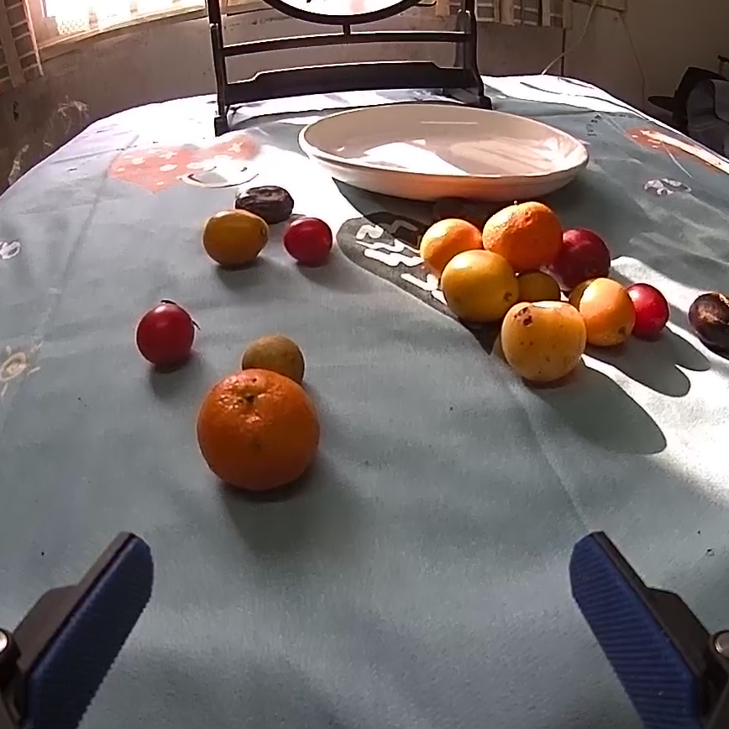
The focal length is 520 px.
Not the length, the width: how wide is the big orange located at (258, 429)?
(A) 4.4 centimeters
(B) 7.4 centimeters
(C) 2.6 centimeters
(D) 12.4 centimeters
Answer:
A
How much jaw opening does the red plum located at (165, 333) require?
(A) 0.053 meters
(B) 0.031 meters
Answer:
B
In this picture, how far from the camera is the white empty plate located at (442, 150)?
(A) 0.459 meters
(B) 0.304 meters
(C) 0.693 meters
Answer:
A
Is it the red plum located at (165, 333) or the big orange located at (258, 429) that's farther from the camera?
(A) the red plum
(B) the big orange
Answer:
A
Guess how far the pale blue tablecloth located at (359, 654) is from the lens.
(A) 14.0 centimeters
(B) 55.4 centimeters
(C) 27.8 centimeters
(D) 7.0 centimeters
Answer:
A
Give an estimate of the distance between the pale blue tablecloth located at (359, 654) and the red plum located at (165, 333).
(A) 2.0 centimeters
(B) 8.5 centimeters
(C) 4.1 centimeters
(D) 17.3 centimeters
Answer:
D
